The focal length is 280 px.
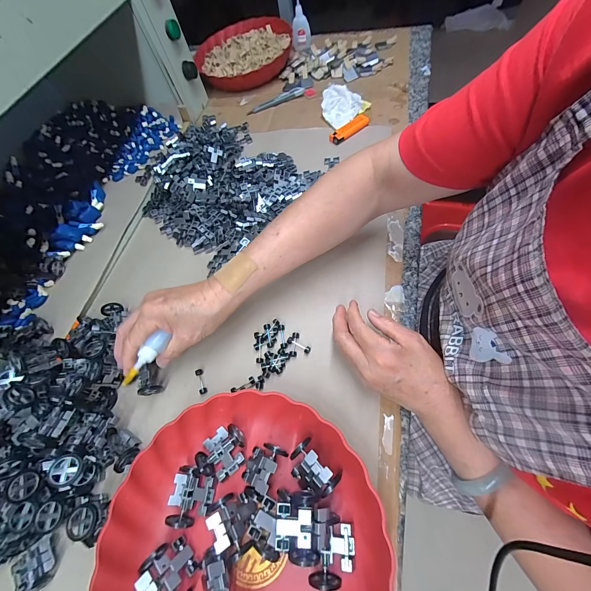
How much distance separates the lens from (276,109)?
0.585m

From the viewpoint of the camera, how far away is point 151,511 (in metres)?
0.278

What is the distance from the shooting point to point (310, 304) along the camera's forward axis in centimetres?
37.5

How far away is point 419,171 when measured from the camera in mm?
269

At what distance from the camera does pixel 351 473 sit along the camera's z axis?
268 millimetres

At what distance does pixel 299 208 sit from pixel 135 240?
0.321m

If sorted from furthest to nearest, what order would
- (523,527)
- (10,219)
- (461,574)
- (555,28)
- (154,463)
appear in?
(461,574) → (10,219) → (154,463) → (523,527) → (555,28)

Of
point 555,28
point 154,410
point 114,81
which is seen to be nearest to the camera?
point 555,28

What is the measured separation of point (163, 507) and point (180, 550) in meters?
0.042

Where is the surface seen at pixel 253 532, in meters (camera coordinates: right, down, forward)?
(-0.037, 0.207, 0.242)

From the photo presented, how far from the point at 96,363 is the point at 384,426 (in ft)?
1.106

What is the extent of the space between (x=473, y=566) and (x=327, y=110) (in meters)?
1.256

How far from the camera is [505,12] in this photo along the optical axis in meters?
1.841

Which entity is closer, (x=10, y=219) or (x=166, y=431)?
(x=166, y=431)

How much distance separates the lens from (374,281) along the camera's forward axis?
38.1 cm

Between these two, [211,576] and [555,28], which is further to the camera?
[211,576]

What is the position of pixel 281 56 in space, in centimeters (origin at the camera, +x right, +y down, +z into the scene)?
(-3.1, -52.9, 61.4)

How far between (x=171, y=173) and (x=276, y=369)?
0.398 metres

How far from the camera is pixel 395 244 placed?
0.403 m

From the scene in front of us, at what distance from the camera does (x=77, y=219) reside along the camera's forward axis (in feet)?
1.556

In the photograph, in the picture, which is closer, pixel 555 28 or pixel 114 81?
pixel 555 28

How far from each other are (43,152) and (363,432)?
751 millimetres

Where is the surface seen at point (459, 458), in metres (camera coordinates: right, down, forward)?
(0.155, 0.153, 0.262)
